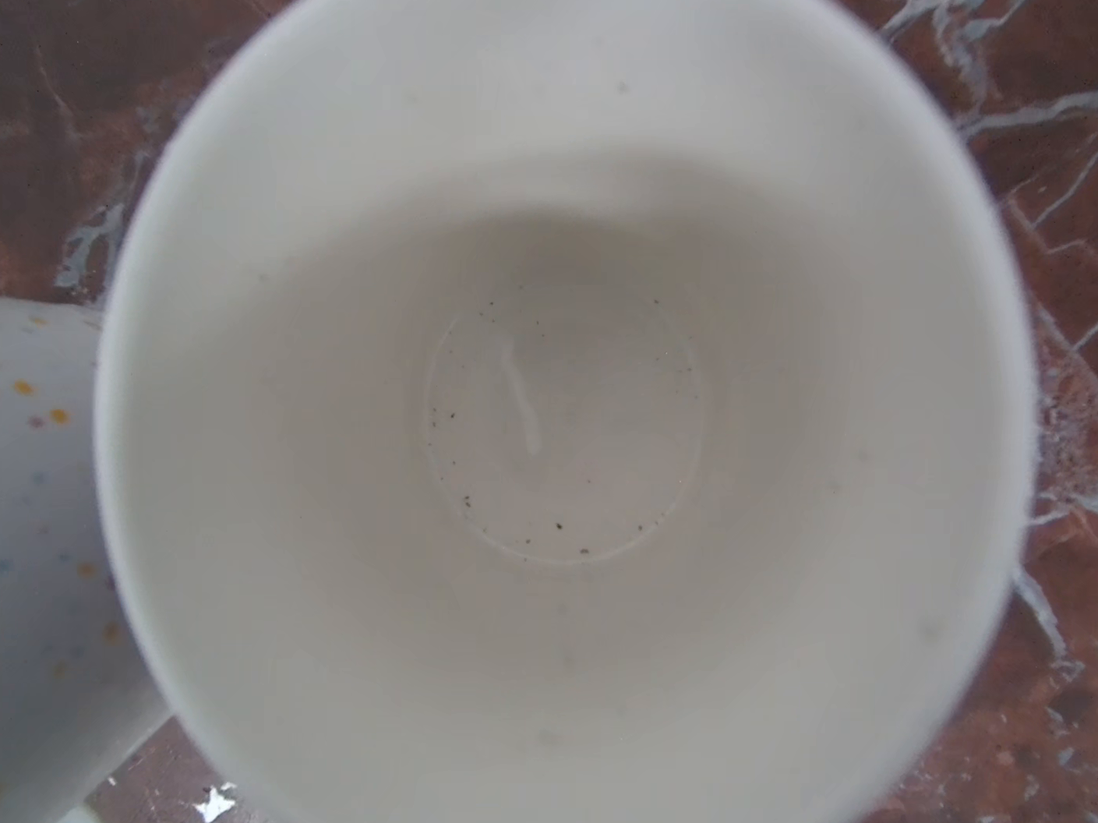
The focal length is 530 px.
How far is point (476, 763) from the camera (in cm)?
6.1
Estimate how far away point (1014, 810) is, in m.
0.151
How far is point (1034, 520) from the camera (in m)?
0.146
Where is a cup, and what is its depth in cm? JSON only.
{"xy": [563, 394], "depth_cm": 12.9}
